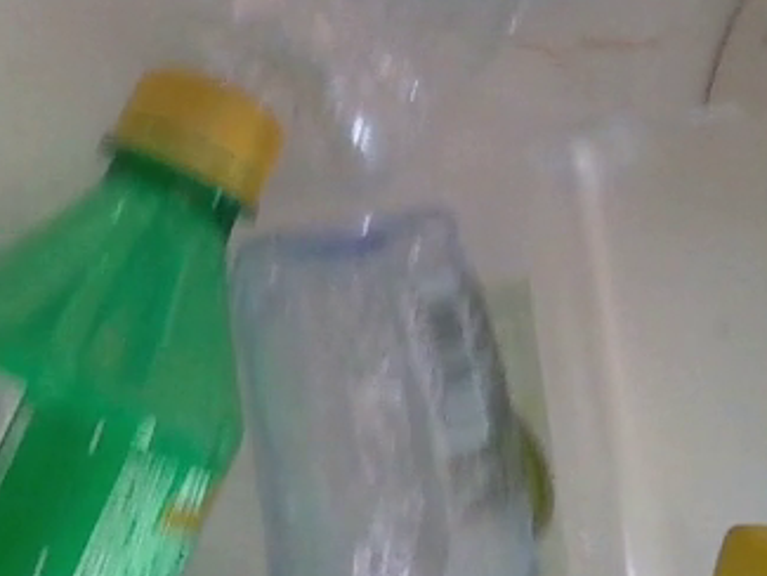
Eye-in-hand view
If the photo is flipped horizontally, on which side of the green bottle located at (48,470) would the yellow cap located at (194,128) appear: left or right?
Left
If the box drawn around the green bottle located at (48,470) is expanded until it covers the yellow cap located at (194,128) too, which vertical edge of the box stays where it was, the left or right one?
Left
